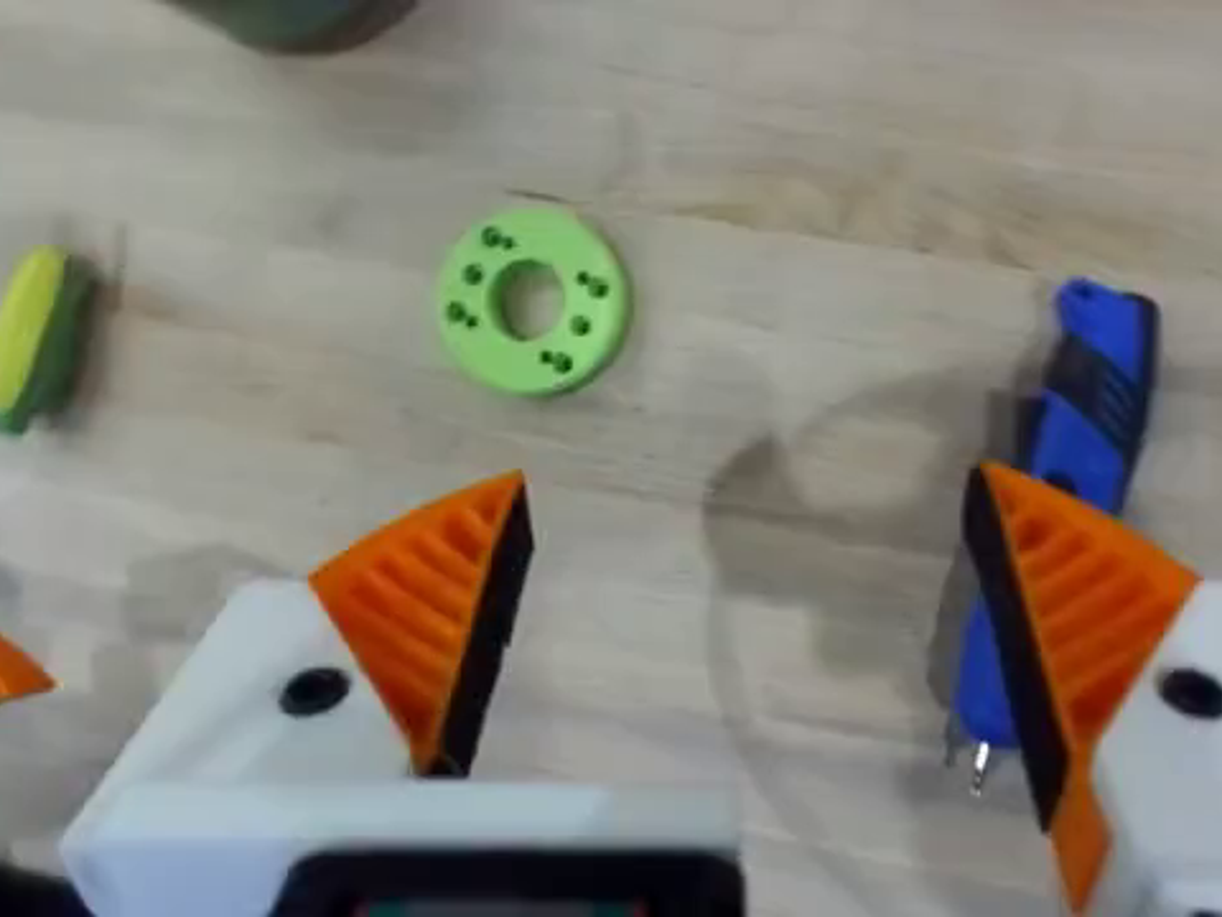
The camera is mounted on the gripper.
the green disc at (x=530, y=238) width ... 8.9 cm.
